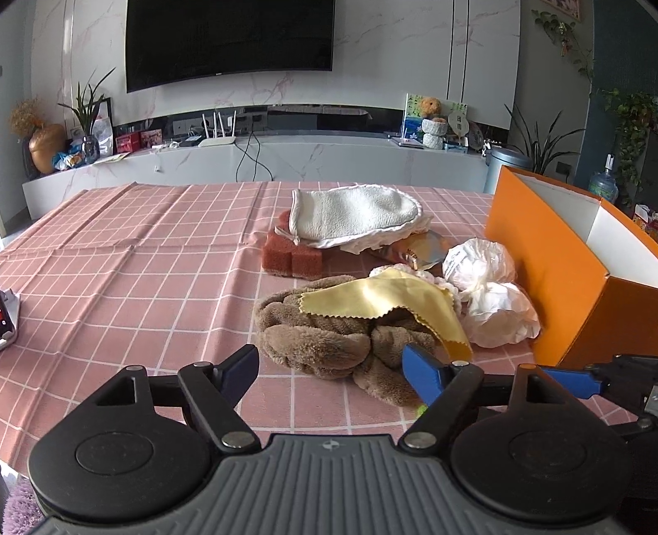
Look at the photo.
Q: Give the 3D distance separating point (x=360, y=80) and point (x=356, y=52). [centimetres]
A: 17
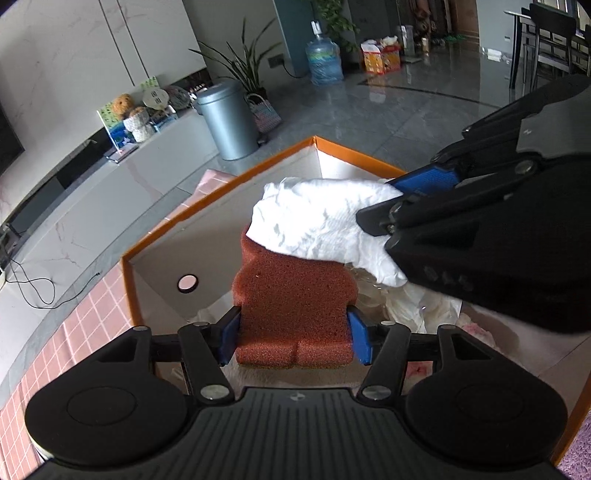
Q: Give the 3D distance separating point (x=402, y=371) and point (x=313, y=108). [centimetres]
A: 184
